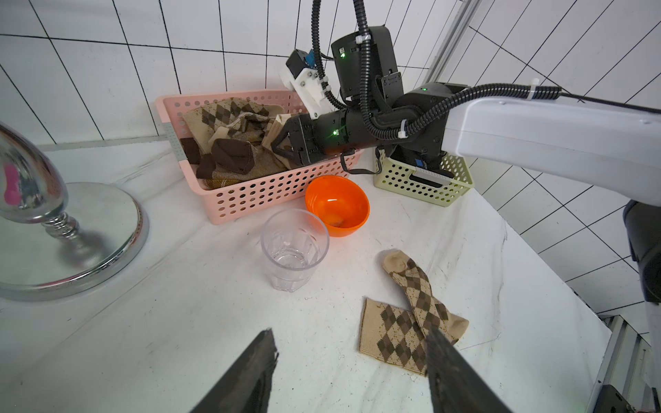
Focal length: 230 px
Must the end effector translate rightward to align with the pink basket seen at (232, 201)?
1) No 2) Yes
1) No
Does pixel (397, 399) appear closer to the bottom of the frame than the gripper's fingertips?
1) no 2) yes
2) yes
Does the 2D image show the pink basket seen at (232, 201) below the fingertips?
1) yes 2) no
2) no
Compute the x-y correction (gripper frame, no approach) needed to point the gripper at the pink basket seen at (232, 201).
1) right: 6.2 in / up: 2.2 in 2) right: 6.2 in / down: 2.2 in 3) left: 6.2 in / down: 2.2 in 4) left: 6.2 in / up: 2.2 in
3) left: 6.2 in / down: 2.2 in
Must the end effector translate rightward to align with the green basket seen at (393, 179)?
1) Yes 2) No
1) Yes
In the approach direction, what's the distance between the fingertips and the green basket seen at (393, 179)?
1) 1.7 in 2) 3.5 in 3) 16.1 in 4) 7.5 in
3) 16.1 in
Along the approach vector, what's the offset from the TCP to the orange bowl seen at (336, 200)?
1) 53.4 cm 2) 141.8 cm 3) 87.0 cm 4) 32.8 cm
4) 32.8 cm
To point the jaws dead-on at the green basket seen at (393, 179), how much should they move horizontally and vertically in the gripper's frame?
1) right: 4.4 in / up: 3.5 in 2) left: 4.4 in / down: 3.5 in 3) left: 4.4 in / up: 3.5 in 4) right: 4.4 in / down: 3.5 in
4) right: 4.4 in / down: 3.5 in
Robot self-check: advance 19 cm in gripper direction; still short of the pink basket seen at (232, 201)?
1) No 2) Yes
2) Yes
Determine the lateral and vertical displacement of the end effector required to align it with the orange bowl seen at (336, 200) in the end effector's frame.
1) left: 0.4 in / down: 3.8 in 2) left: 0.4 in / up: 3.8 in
1) left: 0.4 in / down: 3.8 in
